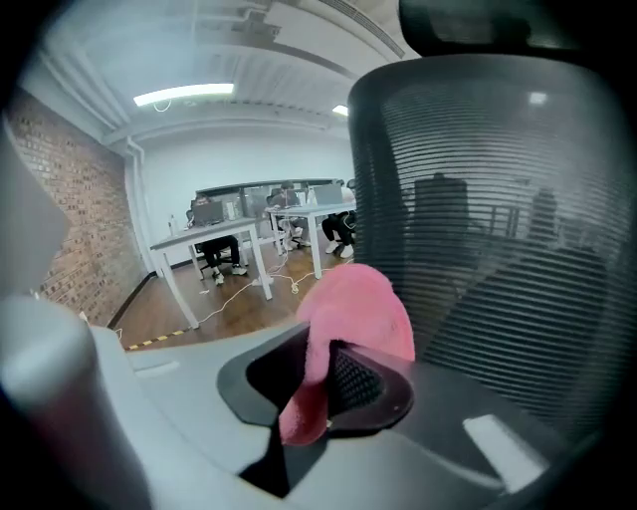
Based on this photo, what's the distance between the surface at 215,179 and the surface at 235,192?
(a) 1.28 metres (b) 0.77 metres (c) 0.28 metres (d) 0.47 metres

d

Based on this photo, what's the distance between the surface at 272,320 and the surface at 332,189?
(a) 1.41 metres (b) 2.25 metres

a

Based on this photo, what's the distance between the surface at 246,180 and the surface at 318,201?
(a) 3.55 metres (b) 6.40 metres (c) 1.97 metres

c

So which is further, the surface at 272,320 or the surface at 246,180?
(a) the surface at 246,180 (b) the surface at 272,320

a

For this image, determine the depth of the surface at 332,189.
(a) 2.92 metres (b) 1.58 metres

b

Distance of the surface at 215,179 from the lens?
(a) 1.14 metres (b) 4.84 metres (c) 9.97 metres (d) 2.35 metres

d

